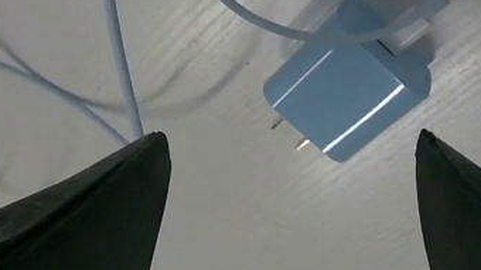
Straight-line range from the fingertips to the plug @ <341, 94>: 0.043m.
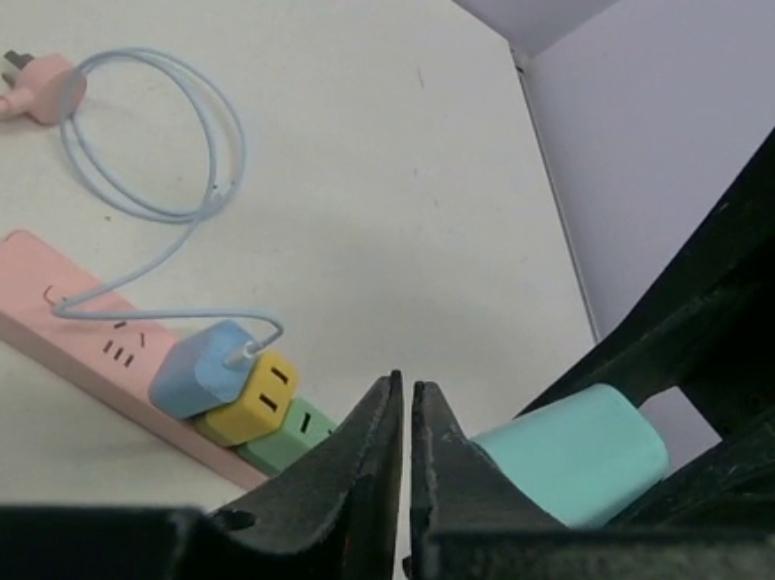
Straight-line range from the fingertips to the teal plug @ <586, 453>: 0.040m.
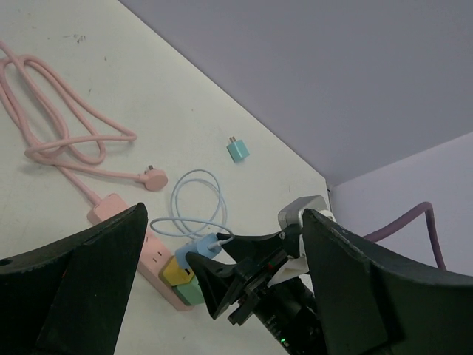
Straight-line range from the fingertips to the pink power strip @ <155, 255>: 0.295m.
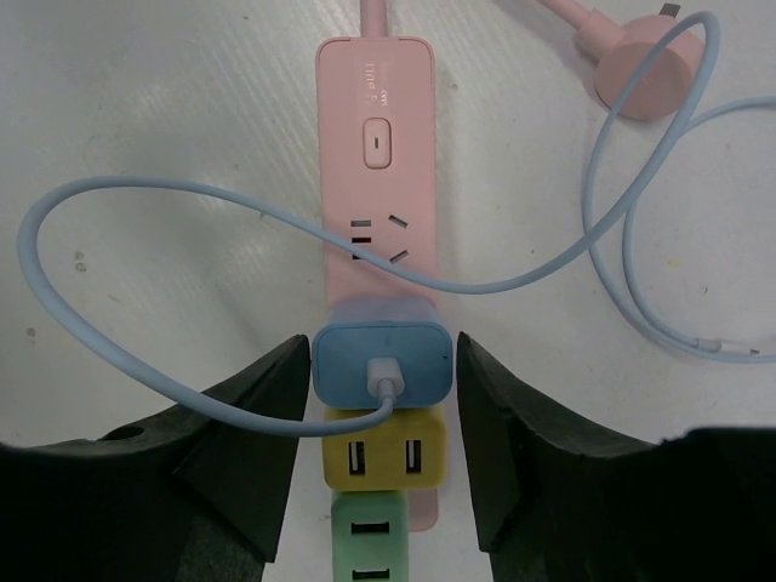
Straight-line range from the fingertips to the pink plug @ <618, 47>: 0.142m.
